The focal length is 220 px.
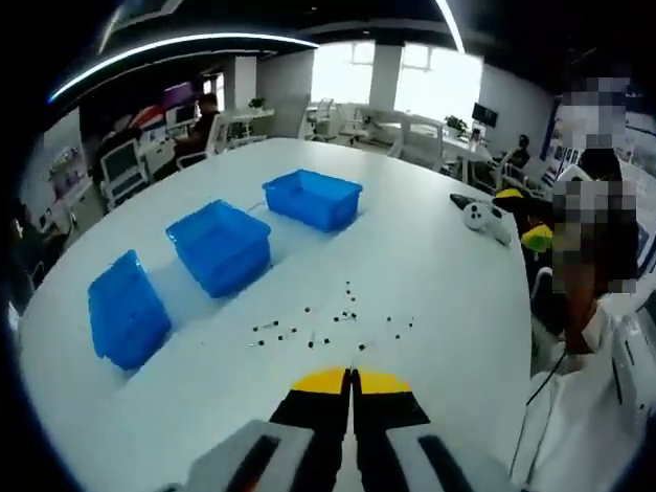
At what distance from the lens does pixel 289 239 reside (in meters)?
0.375

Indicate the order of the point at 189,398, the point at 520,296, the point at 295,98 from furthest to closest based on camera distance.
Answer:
1. the point at 295,98
2. the point at 520,296
3. the point at 189,398

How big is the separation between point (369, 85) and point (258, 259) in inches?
177.27

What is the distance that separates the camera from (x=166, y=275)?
299mm

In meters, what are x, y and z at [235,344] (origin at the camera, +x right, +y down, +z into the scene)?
(-0.107, 0.109, 0.218)

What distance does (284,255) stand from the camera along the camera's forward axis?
341 mm

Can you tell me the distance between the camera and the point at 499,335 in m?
0.221

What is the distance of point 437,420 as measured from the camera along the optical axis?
0.485 ft

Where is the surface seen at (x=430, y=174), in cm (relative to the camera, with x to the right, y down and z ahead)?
(37.0, -27.3, 72.6)

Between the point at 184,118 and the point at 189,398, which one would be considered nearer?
the point at 189,398

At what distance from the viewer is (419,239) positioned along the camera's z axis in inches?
15.33

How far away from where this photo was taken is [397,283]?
30.0 cm

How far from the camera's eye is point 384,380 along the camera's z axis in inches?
3.53

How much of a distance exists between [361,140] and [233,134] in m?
2.363

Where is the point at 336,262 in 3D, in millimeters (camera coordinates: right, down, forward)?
(13, 24, 332)

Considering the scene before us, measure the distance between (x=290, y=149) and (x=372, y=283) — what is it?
0.804 meters

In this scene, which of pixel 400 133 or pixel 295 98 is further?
pixel 400 133

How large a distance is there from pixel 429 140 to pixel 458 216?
5.168 ft

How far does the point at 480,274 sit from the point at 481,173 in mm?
2147

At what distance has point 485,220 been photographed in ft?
1.356

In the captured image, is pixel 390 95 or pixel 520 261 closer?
pixel 520 261

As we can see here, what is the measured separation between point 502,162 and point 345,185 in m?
2.150

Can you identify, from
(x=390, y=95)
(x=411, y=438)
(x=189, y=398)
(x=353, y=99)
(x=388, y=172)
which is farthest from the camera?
(x=353, y=99)
